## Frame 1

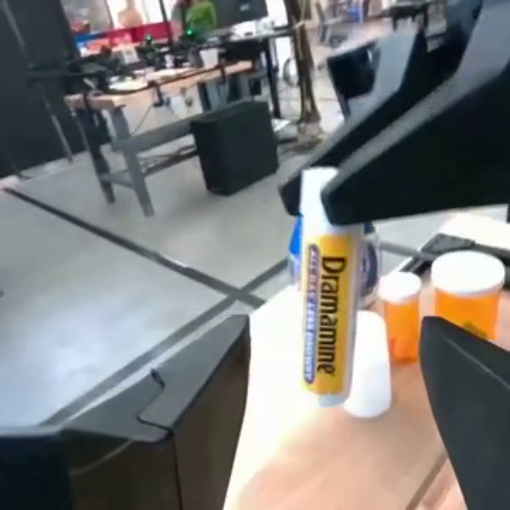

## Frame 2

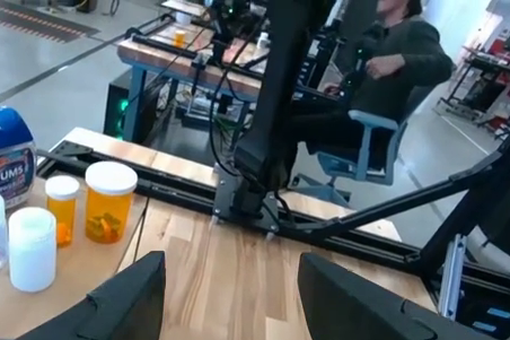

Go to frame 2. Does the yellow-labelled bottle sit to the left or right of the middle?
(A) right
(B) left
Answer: (B) left
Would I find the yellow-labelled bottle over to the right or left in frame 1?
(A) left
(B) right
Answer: (B) right
